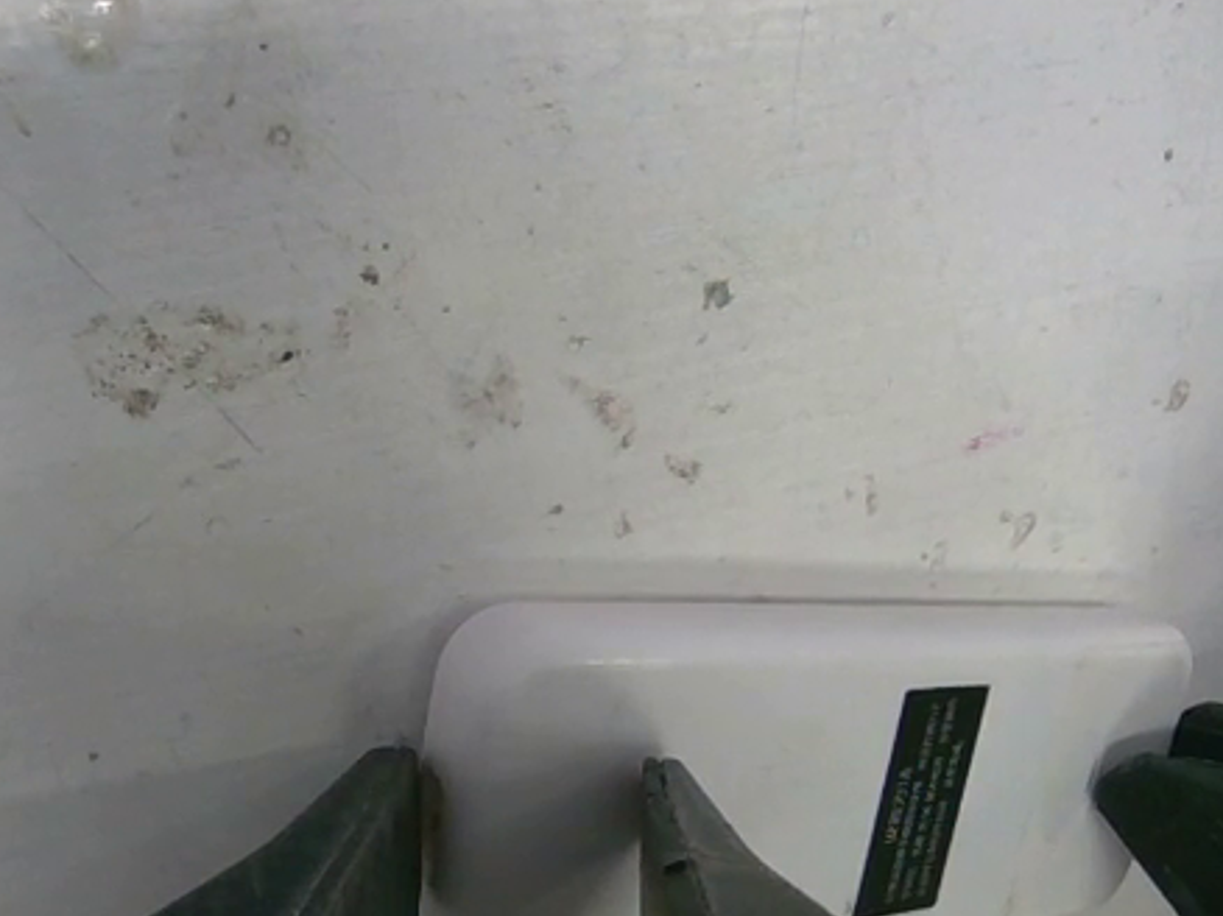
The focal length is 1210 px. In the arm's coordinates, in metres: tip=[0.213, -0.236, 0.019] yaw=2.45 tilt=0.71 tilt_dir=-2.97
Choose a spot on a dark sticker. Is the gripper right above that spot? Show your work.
Dark sticker: at (939, 710)
Spot straight below the gripper: (532, 777)
Error right in the image ~ 0.062 m
Error up in the image ~ -0.001 m
Image right, in the arm's axes = (cos(yaw), sin(yaw)) = (cos(2.45), sin(2.45)) = (-0.770, 0.638)
Image up, in the arm's axes = (-sin(yaw), cos(yaw)) = (-0.638, -0.770)
Move = error right * image right + error up * image up = 0.062 * (-0.770, 0.638) + (-0.001) * (-0.638, -0.770) = (-0.047, 0.040) m
Goal = tip + move = (0.213, -0.236) + (-0.047, 0.040) = (0.166, -0.196) m
Distance to move = sqrt((-0.047)**2 + 0.040**2) = 0.062 m
Lined up (within 0.02 m)? 0.062 >= 0.02, so no
